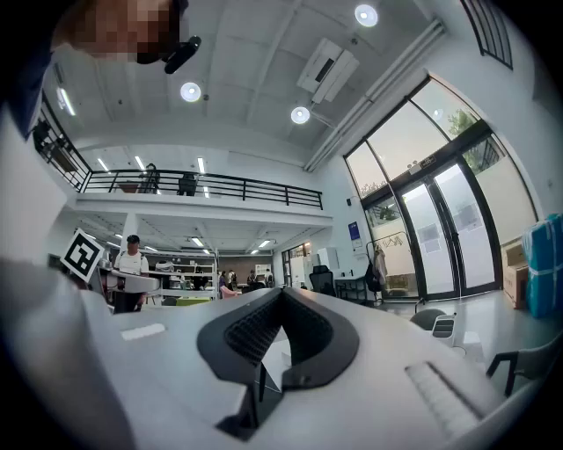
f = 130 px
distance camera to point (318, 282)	245.0 centimetres.
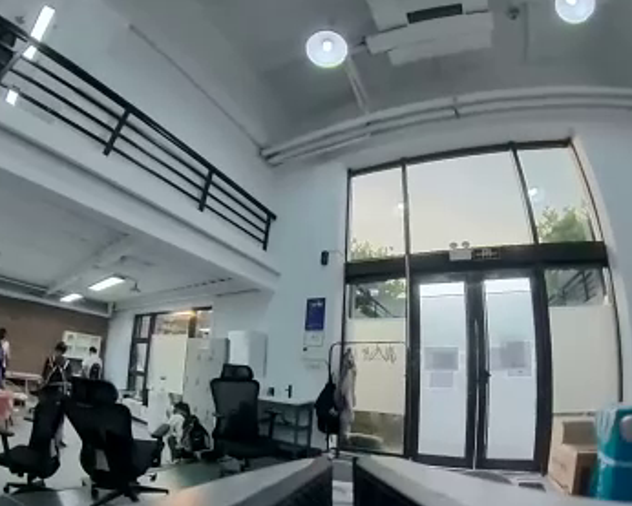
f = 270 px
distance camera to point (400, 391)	274.2 centimetres.
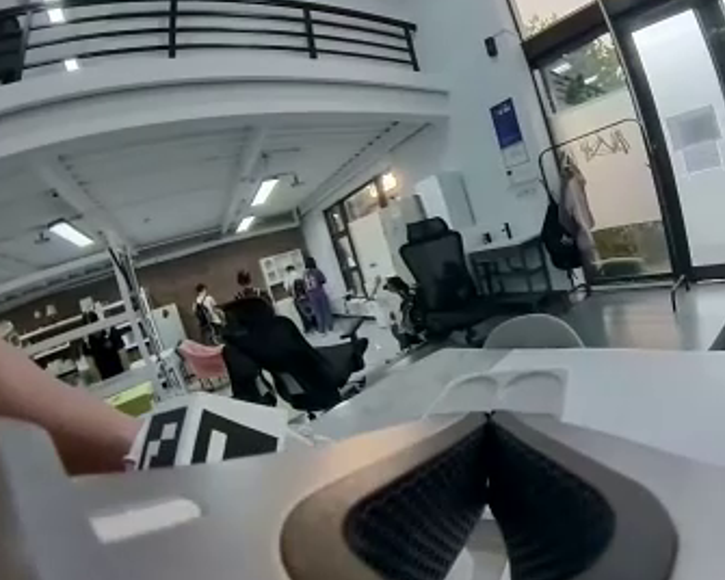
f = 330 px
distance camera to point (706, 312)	132.9 centimetres.
